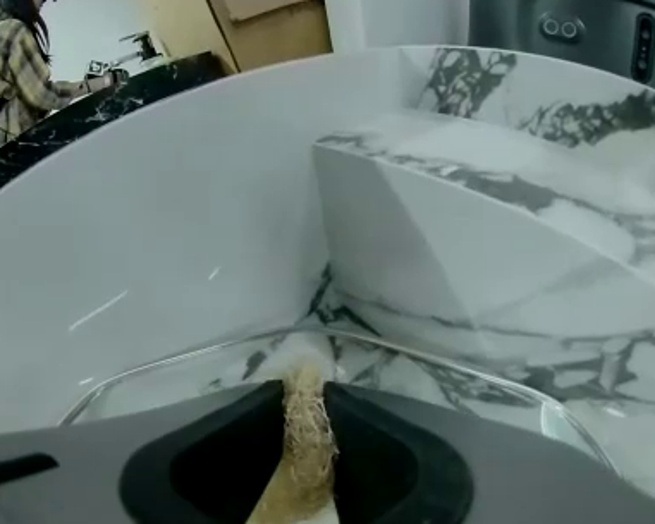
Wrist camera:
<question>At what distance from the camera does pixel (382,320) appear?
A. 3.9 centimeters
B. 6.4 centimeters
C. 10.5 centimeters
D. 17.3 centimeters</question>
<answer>D</answer>
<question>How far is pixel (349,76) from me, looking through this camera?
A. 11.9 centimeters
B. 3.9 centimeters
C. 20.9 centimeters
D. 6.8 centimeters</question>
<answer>A</answer>
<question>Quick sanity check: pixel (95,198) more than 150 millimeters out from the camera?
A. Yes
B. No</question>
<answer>B</answer>
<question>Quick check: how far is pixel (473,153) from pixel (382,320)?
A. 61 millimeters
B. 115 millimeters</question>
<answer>B</answer>
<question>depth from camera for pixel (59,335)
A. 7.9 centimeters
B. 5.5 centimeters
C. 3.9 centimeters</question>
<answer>A</answer>
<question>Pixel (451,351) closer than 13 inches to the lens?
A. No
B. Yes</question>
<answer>B</answer>
